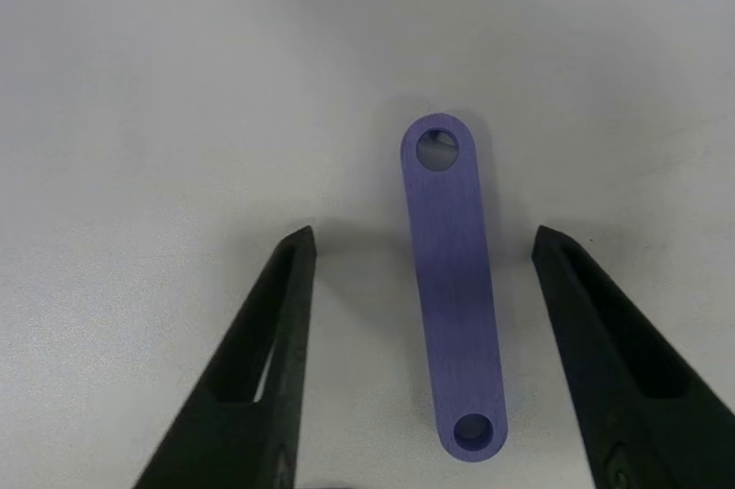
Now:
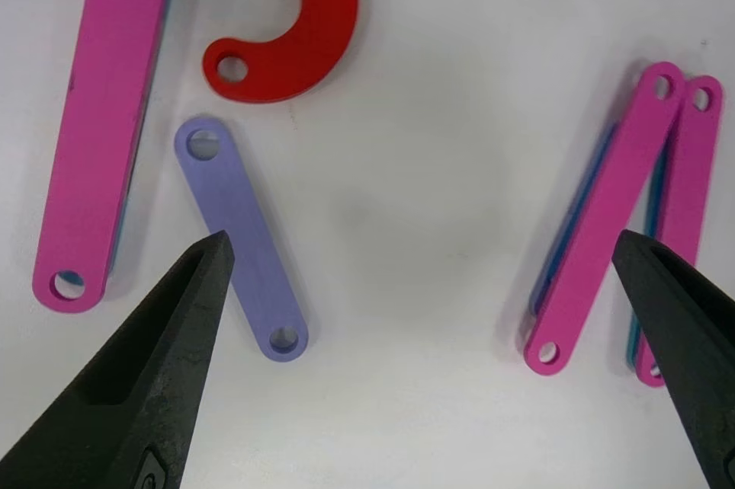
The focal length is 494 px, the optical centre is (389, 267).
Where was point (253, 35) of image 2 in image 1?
out of view
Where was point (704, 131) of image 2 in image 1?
out of view
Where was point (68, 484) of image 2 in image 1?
on the gripper
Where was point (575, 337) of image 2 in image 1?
out of view
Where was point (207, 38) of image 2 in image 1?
out of view
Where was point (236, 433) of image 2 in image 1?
out of view
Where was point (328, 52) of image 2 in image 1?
out of view
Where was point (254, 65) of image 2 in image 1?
out of view
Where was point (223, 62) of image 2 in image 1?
out of view
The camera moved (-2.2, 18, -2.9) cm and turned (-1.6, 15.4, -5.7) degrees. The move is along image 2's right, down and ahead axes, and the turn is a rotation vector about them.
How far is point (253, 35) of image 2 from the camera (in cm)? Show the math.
Match in image 1: out of view, so can't triangulate
Estimated depth ≈ 16.1 cm
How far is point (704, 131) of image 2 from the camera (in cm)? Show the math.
Match in image 1: out of view, so can't triangulate
Estimated depth ≈ 19.5 cm
